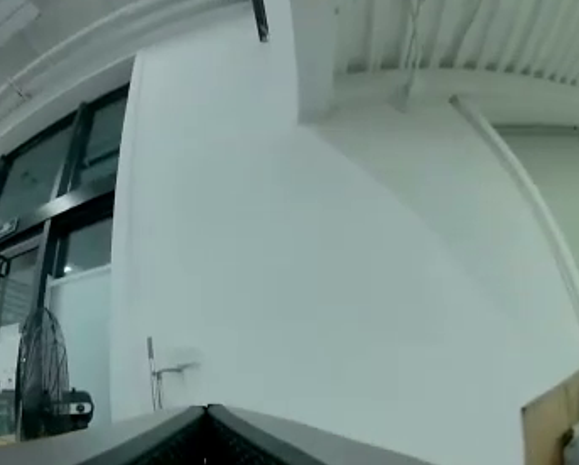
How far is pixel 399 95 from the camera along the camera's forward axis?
1.58 m

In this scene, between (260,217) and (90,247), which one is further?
(90,247)

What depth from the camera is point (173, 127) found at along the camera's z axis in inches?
62.02

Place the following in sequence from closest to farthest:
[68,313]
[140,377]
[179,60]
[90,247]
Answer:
1. [140,377]
2. [68,313]
3. [90,247]
4. [179,60]

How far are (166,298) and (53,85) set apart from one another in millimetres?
3578

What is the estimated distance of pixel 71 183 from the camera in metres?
1.90

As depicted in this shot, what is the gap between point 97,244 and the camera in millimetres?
1598

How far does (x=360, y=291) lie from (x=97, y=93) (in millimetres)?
3549

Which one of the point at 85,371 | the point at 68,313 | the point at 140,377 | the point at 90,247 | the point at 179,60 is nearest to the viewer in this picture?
the point at 140,377

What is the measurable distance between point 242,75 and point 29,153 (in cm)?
312.6

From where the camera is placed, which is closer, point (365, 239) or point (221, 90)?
point (365, 239)

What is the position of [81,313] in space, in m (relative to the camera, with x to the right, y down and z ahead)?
(-1.342, 0.499, 1.245)

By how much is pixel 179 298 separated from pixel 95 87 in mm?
3113

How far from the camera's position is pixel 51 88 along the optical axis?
2.30 meters

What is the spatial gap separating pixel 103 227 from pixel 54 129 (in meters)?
2.27

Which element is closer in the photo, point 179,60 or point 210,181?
point 210,181

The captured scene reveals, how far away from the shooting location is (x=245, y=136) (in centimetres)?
147.7

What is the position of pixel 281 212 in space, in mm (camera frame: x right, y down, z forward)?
(-37, -93, 1203)

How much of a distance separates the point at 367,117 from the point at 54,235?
8.029 feet

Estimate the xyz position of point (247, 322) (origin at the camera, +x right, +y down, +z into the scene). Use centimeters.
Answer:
(-15.5, 34.7, 95.0)

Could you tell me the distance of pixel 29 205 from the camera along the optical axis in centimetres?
181.3

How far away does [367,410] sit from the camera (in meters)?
0.80

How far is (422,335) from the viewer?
938mm
